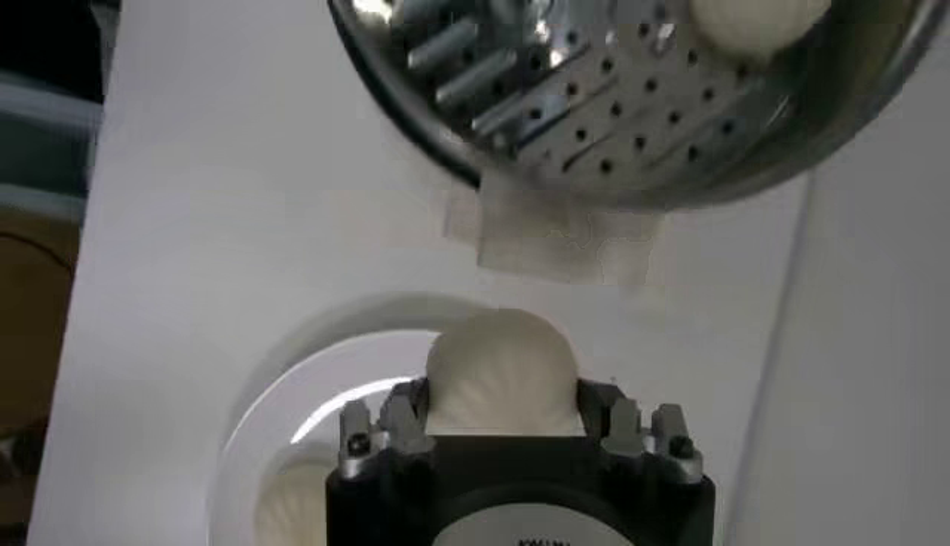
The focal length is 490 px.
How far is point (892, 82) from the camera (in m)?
0.208
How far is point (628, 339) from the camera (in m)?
0.440
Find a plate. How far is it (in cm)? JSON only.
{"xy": [285, 432], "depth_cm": 39.2}
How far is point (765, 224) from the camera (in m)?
0.449
